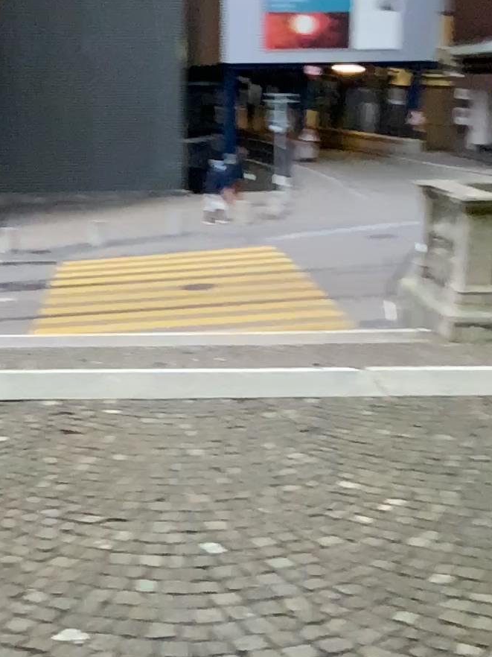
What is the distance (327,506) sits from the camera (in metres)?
4.54

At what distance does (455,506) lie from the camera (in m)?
4.56

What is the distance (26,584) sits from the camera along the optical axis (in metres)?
3.73

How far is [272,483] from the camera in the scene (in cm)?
478
